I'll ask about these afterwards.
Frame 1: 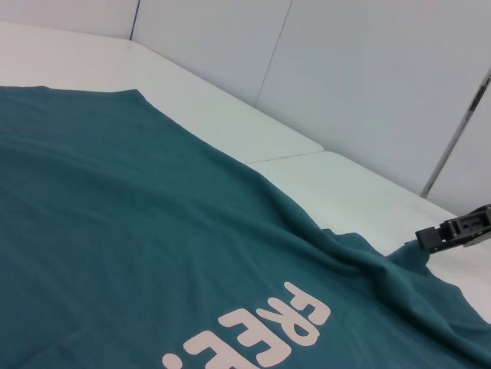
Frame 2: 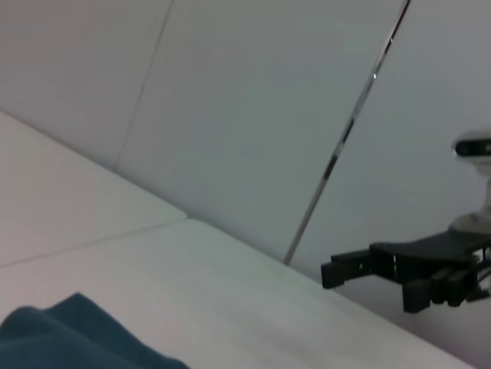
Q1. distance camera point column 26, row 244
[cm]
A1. 52.8

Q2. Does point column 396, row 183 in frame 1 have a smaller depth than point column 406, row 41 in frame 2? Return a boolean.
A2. False

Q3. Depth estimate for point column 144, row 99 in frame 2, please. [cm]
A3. 87.5

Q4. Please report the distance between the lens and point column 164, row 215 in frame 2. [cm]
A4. 79.4

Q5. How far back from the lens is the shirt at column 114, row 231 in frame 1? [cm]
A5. 40.8

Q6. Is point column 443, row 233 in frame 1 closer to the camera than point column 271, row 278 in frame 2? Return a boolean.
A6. True

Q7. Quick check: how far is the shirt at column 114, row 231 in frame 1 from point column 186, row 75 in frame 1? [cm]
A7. 67.5

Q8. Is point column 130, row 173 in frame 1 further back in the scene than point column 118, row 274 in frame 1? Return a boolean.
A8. True

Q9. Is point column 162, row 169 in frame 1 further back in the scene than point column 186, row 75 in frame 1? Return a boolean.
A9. False

